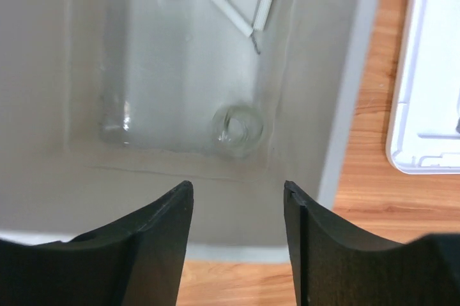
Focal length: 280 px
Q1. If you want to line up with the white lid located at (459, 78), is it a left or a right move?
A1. Looks like right.

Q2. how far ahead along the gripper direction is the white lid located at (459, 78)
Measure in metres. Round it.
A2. About 0.19 m, forward only.

